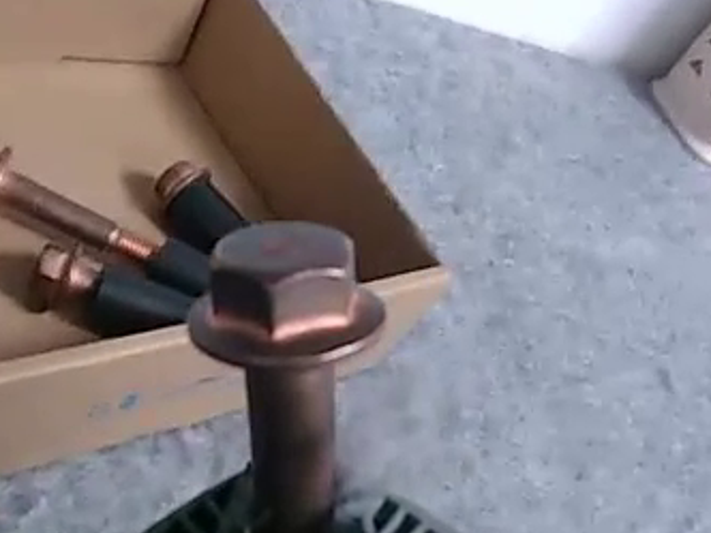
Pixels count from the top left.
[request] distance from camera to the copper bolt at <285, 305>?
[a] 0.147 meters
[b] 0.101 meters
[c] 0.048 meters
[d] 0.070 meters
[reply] b
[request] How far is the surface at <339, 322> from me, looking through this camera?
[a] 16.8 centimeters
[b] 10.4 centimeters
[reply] b
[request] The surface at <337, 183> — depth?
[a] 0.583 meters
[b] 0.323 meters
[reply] b
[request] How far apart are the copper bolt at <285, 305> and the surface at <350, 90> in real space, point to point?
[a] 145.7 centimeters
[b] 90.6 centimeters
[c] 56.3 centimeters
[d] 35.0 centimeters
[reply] d
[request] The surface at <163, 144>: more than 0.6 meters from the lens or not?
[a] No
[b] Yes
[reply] a
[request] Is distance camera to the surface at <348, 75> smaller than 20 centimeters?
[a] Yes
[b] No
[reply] b
